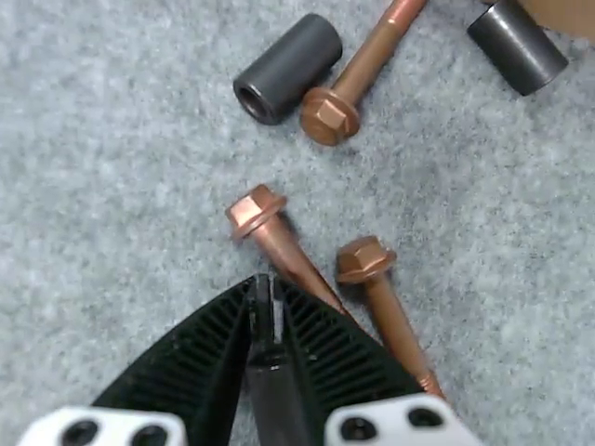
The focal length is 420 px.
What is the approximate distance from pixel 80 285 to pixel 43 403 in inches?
1.25

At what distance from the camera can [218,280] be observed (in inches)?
4.90

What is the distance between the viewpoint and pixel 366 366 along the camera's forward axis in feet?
0.295

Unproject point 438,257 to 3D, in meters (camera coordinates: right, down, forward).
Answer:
(0.051, 0.013, 0.141)

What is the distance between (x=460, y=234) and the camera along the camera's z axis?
144 mm

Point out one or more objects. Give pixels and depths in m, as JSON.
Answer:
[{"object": "loose copper bolt", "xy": [270, 231], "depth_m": 0.121}, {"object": "loose black sleeve", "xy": [287, 66], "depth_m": 0.123}, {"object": "grey carpeted table", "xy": [112, 186], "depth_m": 0.121}]

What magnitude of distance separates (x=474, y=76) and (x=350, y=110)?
57 millimetres

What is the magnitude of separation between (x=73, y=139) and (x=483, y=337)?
142 millimetres

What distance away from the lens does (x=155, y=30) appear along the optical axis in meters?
0.131

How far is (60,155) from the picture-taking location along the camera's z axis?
0.120m

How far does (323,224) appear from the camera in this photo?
0.437ft

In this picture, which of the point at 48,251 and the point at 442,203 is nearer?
the point at 48,251

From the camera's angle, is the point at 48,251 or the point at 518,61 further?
the point at 518,61

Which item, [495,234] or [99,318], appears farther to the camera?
[495,234]

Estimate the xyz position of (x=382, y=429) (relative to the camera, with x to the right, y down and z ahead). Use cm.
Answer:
(1.6, 3.6, 7.2)

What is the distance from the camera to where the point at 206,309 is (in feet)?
0.348

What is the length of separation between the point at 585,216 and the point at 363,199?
8.4 centimetres

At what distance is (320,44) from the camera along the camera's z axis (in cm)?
12.7
